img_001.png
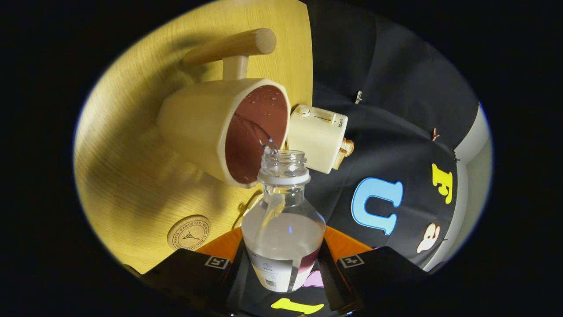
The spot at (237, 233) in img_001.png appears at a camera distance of 113 millimeters.
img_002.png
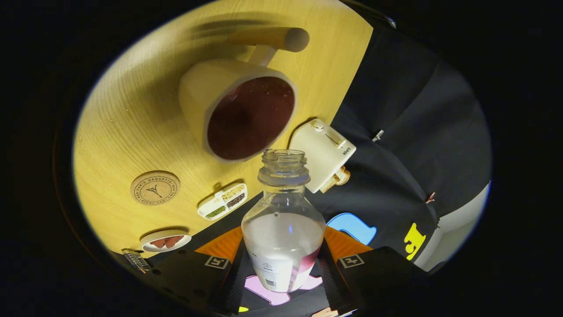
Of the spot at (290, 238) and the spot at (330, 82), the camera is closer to the spot at (290, 238).
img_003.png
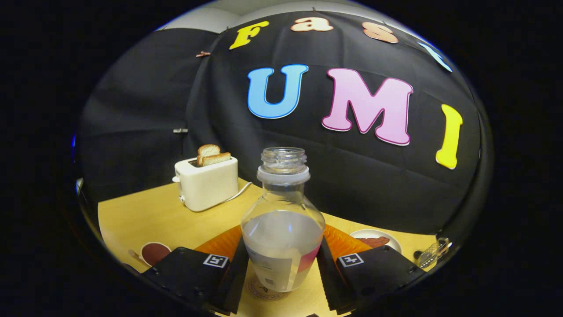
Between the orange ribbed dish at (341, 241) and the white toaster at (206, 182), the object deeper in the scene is the white toaster.
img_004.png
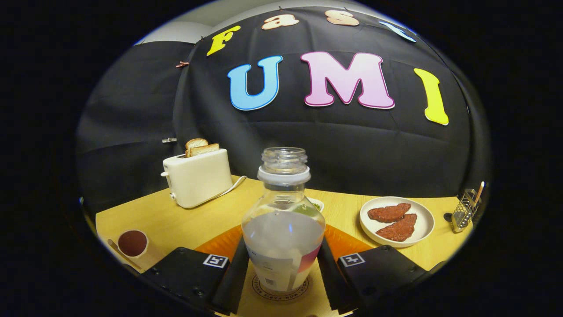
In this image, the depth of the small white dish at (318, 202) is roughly 370 millimeters.
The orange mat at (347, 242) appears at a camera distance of 91 millimeters.
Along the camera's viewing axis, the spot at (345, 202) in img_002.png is 678 millimeters out.
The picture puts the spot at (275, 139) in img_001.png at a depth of 130 millimeters.
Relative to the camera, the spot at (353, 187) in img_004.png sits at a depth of 507 millimeters.
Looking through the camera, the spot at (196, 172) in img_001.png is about 178 millimeters away.
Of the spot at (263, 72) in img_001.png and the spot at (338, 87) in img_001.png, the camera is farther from the spot at (338, 87) in img_001.png.
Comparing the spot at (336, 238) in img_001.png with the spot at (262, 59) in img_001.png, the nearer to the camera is the spot at (336, 238) in img_001.png.
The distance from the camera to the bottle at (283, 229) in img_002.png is 84 millimeters.
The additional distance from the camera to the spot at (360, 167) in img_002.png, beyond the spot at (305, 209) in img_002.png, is 710 millimeters.
